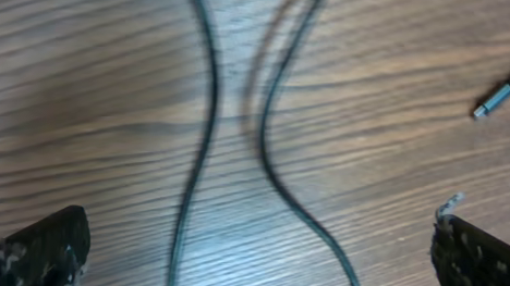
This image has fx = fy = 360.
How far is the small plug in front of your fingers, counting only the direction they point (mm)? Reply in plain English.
For the fingertips to be even with the small plug, the arm must advance 134 millimetres.

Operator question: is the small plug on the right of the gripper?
yes

